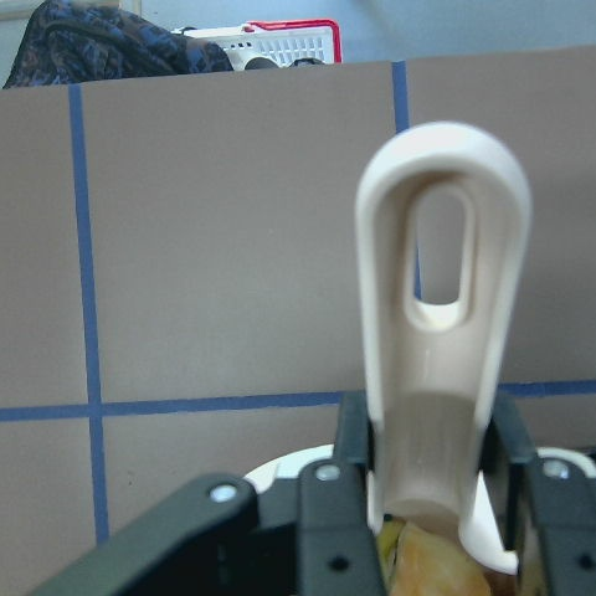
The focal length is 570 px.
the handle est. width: 0.032 m
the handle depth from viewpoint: 0.138 m
